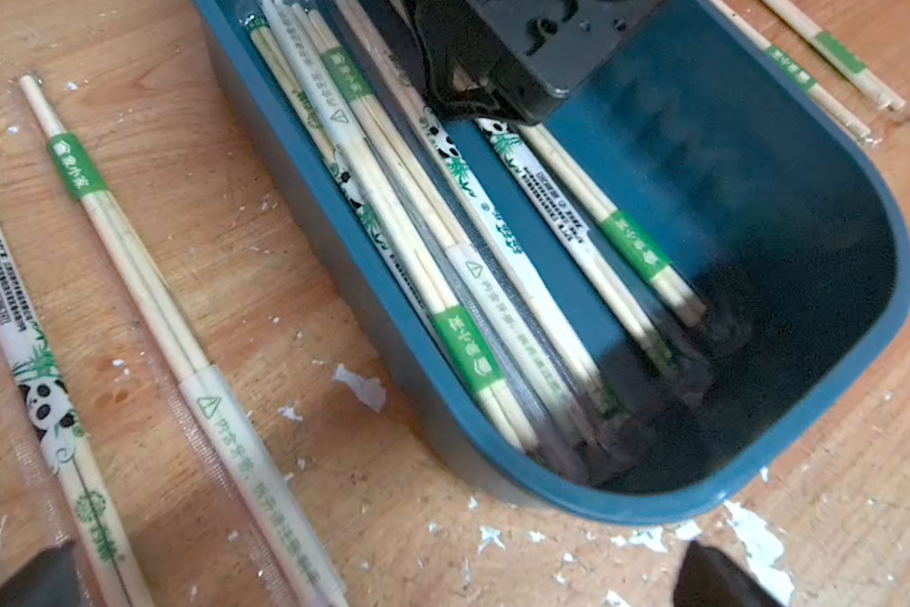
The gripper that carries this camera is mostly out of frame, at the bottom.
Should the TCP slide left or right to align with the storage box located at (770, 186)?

Right

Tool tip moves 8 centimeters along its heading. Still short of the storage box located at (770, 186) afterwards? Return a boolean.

True

